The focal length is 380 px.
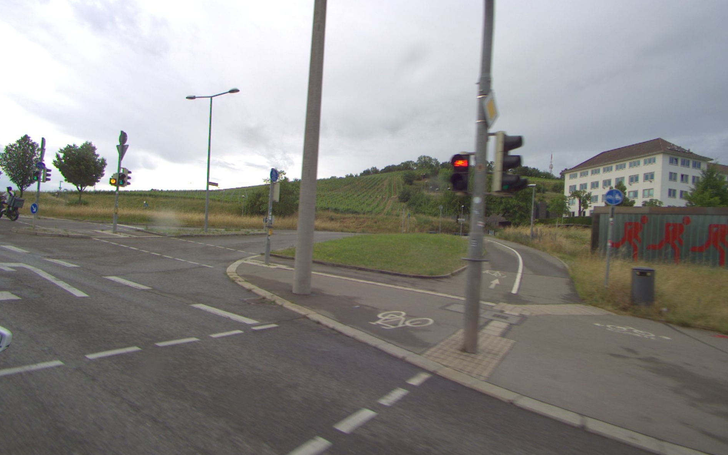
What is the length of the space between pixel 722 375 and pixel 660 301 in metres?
4.28

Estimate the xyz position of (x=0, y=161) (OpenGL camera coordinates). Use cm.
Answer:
(-3669, 637, -3872)

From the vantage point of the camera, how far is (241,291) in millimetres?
8446

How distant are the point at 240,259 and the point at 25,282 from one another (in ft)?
23.8

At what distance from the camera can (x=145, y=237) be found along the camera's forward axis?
59.0ft

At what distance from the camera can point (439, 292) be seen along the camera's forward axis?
1002 centimetres

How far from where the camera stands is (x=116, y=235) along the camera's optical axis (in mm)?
17395

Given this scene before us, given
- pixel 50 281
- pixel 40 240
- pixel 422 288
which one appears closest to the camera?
pixel 50 281

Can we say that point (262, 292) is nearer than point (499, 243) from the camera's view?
Yes

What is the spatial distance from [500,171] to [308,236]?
4.59 meters

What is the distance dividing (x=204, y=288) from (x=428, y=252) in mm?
12394

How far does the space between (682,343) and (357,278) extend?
759 cm

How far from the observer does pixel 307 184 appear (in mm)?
8562

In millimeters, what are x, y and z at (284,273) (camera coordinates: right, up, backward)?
(-2385, -1329, -11307)

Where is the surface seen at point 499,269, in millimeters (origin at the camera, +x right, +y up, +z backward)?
(5183, -1552, -14388)

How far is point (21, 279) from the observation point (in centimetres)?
694

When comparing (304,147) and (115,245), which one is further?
(115,245)

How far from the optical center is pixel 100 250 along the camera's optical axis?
41.4ft

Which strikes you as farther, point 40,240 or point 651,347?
point 40,240

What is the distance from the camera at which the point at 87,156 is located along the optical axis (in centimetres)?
3227

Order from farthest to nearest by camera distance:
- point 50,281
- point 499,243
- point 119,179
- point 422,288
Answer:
1. point 499,243
2. point 119,179
3. point 422,288
4. point 50,281

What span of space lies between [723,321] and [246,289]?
1082cm

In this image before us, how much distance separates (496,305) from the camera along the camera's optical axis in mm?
8891
